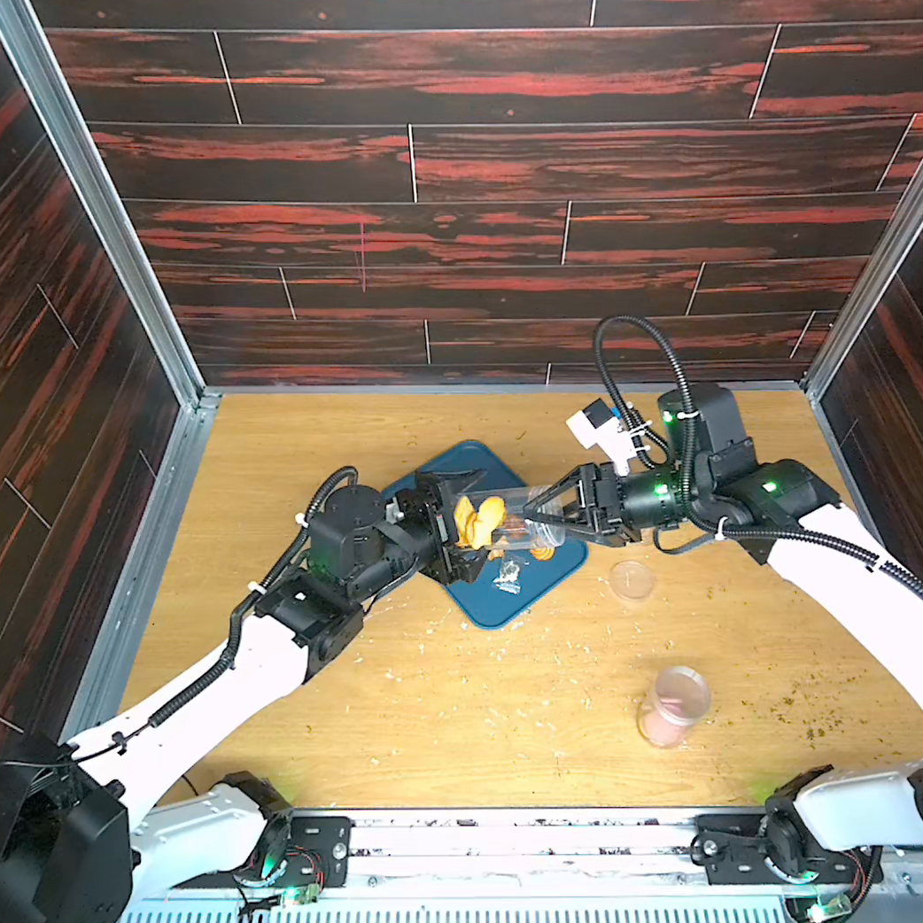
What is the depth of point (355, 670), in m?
0.89
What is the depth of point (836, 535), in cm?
50.4
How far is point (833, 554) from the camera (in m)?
0.49
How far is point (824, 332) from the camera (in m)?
1.17
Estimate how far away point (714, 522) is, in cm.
55.3
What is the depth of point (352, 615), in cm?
59.7
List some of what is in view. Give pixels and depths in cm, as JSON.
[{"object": "clear jar lid", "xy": [632, 579], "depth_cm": 97.3}, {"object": "clear jar with pink cookies", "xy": [680, 697], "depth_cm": 82.5}]
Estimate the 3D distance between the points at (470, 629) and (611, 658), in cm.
20.1
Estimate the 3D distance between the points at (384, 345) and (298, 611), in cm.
68.2
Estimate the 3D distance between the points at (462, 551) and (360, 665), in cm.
28.2
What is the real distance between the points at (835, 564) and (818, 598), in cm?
4.6
